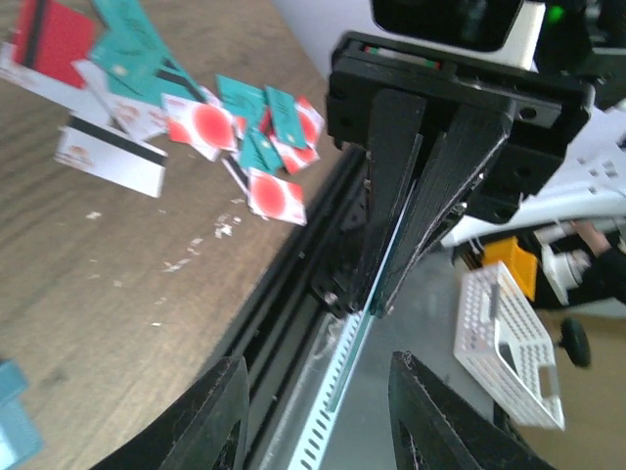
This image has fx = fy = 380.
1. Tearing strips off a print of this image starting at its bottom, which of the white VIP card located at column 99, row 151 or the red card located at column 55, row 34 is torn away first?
the white VIP card
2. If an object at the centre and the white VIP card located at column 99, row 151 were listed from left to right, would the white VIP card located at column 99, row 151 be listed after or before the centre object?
before
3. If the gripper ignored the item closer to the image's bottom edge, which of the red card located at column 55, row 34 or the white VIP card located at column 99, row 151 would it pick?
the red card
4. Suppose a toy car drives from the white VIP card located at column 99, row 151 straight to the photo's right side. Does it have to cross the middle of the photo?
yes
